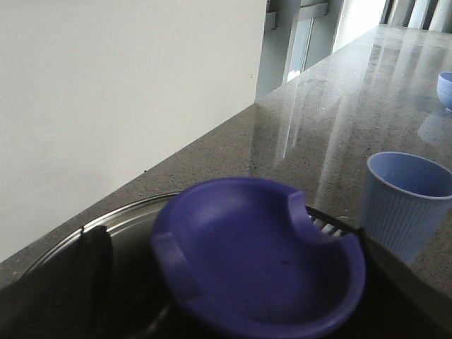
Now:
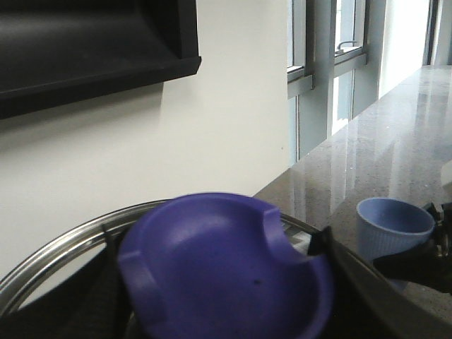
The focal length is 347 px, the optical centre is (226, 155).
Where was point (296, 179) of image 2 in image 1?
[264, 115]
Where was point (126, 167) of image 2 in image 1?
[45, 44]
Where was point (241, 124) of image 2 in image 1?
[212, 30]
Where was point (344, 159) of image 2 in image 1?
[314, 100]
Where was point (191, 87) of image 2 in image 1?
out of view
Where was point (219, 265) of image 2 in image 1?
moved
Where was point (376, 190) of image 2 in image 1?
[352, 134]
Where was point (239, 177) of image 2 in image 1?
[201, 101]
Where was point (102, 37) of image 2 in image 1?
out of view
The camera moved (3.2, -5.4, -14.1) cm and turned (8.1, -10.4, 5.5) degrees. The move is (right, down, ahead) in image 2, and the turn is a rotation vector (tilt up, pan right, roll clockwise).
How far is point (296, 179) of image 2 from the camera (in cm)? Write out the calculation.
Match in image 1: (264, 115)
Lens distortion: small
Without the rotation = (264, 115) rotated by (-8.1, 10.4, -5.5) degrees = (327, 157)
Shift in x = 327 - 296 = 31 px
Pixels from centre = 327 - 226 = 101 px
Depth = (focal length * move right - pixels from centre * move ahead) / shift = (347 * 3.2 - 101 * (-14.1)) / 31 = (1110.4 - (-1424.1)) / 31 = 2534.5 / 31 = 81.8 cm
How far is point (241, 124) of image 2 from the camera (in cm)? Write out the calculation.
Match in image 1: (212, 30)
Lens distortion: small
Without the rotation = (212, 30) rotated by (-8.1, 10.4, -5.5) degrees = (265, 81)
Shift in y = 81 - 124 = -43 px
Pixels from centre = 81 - 155 = -74 px
Depth = (focal length * move down - pixels from centre * move ahead) / shift = (347 * (-5.4) - (-74) * (-14.1)) / (-43) = (-1873.8 - 1043.4) / (-43) = -2917.2 / (-43) = 67.8 cm
